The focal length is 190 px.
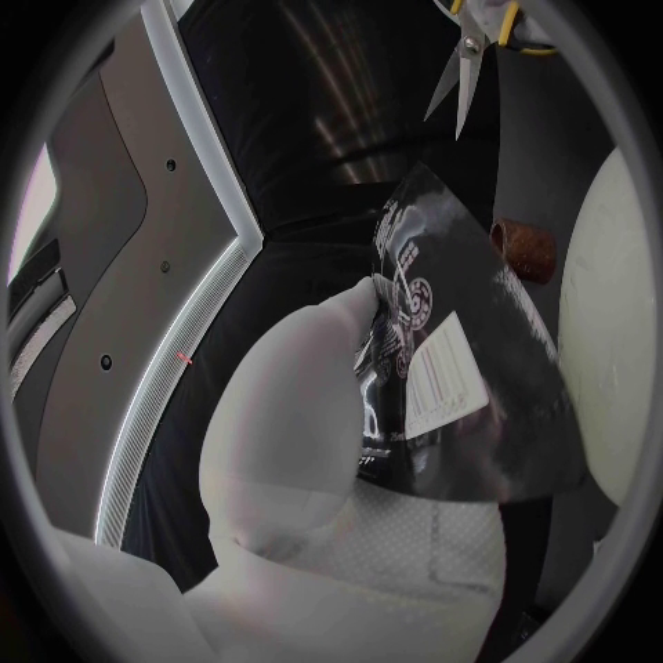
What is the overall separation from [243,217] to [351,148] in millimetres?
1045

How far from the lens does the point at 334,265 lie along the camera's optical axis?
113.5 centimetres

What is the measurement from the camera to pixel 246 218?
4.918ft

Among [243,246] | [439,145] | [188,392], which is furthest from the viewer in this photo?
[243,246]

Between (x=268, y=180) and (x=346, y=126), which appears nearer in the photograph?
(x=346, y=126)

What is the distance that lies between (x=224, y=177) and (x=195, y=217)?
1.217 feet

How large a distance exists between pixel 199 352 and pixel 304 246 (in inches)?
42.11

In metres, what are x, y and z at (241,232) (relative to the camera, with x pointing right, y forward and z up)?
(-0.826, 1.494, 0.701)

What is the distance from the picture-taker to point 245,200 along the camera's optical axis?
4.723 ft

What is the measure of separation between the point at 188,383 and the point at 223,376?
0.38m

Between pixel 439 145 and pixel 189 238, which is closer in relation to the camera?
pixel 439 145

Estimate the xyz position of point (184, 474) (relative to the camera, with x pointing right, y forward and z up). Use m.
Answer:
(-0.850, 0.752, -0.665)

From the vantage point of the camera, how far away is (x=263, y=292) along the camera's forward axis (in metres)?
1.32

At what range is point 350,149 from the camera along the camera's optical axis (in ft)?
3.33

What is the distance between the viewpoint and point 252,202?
1.50m

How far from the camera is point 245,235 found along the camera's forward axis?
153.4 centimetres

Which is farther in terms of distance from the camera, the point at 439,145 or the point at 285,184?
the point at 285,184

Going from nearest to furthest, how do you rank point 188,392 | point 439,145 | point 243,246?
1. point 439,145
2. point 188,392
3. point 243,246

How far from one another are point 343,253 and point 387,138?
65.1cm

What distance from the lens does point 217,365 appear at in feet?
3.70

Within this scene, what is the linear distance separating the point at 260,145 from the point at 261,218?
1.893ft

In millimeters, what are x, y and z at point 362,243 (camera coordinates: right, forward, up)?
(187, 1133, 436)

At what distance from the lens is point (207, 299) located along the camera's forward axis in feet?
4.42
